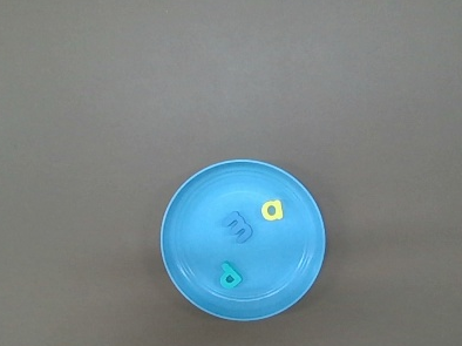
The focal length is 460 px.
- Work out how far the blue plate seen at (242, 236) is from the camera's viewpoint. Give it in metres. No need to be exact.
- 0.56 m.
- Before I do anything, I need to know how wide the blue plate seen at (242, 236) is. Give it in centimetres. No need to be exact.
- 20 cm.
